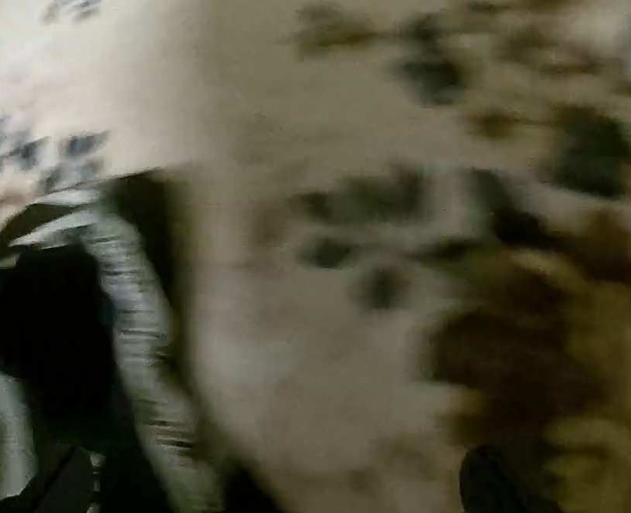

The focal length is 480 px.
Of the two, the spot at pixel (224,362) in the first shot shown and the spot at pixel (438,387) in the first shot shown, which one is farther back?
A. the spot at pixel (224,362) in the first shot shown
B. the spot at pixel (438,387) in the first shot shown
A. the spot at pixel (224,362) in the first shot shown
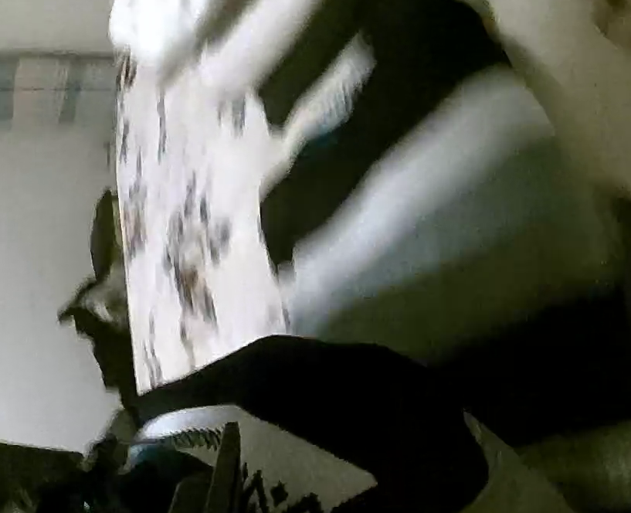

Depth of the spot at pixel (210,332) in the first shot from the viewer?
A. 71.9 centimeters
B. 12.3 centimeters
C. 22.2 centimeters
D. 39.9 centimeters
C. 22.2 centimeters
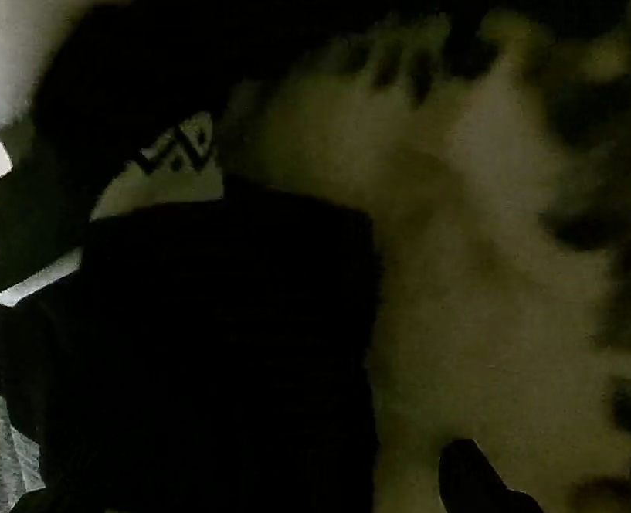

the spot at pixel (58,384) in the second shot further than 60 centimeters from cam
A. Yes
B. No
A. Yes
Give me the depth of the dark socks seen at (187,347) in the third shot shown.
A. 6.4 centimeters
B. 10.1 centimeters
B. 10.1 centimeters
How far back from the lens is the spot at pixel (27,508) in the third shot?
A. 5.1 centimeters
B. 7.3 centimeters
B. 7.3 centimeters
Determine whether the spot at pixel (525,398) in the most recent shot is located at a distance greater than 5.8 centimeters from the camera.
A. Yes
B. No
A. Yes
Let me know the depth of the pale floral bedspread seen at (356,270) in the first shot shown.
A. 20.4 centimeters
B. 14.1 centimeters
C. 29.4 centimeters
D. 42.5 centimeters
A. 20.4 centimeters
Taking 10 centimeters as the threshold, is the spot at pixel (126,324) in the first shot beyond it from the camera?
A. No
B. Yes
B. Yes
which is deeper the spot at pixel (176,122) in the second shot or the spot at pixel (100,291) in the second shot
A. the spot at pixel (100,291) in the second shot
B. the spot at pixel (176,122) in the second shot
A. the spot at pixel (100,291) in the second shot
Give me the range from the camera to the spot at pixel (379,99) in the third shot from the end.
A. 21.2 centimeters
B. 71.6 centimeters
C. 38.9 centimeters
A. 21.2 centimeters
